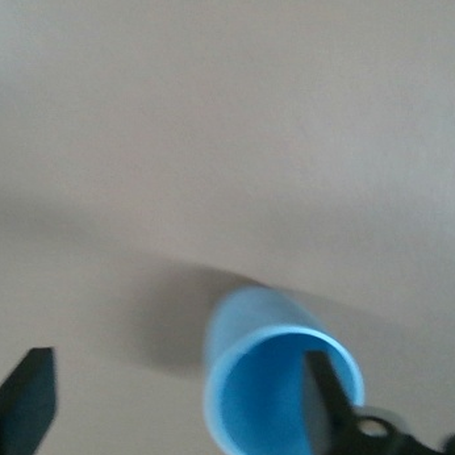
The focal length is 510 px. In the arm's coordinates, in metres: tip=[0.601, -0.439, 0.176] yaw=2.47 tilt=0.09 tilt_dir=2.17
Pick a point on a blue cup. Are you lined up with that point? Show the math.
Blue cup: pixel (259, 435)
Where the gripper would land: (171, 259)
Offset right in the picture ≈ 0.044 m
Offset up in the picture ≈ -0.081 m
Picture right, in the arm's axes = (cos(yaw), sin(yaw)) = (cos(2.47), sin(2.47)) = (-0.783, 0.622)
Picture up, in the arm's axes = (-sin(yaw), cos(yaw)) = (-0.622, -0.783)
Move = offset right × picture right + offset up × picture up = 0.044 × (-0.783, 0.622) + (-0.081) × (-0.622, -0.783) = (0.016, 0.091) m
Target = tip + move = (0.601, -0.439) + (0.016, 0.091) = (0.617, -0.348) m
Distance to move = √(0.016² + 0.091²) = 0.092 m
Lined up (within 0.02 m)? 0.092 ≥ 0.02, so no
